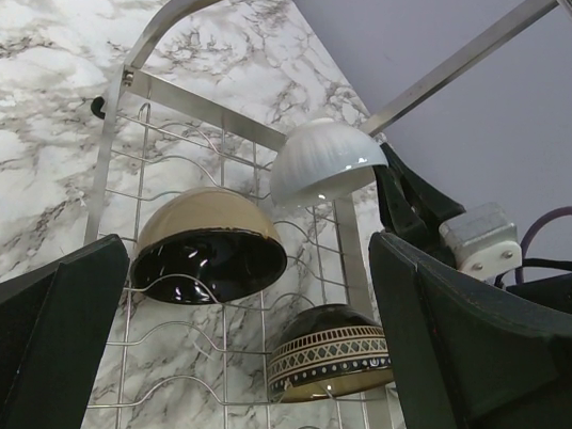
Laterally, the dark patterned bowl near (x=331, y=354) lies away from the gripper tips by 52mm right.
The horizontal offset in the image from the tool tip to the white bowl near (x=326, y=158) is 59mm right.
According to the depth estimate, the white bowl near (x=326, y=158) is 364mm from the camera.
